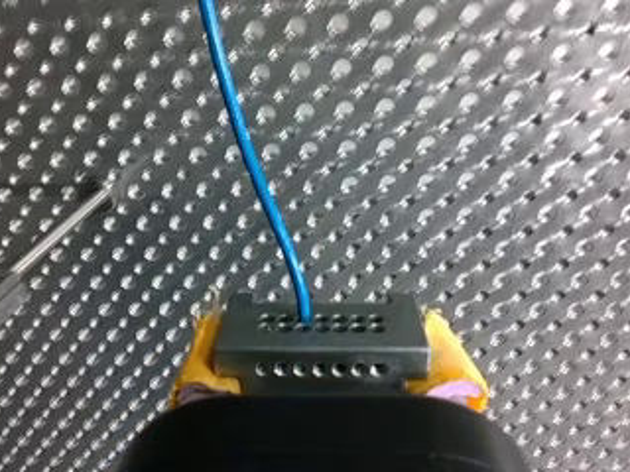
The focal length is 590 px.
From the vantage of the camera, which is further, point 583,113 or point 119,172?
point 119,172

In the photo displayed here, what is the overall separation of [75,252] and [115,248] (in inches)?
1.02

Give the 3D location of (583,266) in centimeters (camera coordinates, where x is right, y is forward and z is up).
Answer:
(14.4, 32.0, -1.6)

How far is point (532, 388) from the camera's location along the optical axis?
0.361 metres

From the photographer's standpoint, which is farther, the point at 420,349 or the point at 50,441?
the point at 50,441

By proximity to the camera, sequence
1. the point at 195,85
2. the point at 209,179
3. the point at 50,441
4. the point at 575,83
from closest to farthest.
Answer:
the point at 575,83, the point at 195,85, the point at 209,179, the point at 50,441

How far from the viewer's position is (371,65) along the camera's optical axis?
285 mm

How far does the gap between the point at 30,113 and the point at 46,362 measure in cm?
17.7

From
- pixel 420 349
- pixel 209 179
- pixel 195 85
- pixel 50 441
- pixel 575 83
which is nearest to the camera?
pixel 420 349

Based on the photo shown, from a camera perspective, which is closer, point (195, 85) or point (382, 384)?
point (382, 384)

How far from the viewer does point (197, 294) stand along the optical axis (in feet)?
1.181

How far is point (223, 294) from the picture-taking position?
1.173 feet

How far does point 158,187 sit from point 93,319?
0.365 ft

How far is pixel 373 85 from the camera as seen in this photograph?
28.9cm

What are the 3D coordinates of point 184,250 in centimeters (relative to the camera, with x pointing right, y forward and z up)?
(-7.7, 34.9, -0.9)

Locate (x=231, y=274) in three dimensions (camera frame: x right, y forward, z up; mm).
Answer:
(-50, 350, -23)

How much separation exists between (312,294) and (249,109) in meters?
0.114

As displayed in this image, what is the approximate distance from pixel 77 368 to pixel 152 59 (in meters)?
0.222

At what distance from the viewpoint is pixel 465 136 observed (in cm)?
29.5

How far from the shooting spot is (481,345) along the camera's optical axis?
13.80 inches

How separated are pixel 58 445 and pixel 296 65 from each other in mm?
338

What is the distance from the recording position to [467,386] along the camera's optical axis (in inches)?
4.51

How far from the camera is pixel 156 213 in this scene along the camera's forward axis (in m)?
0.338
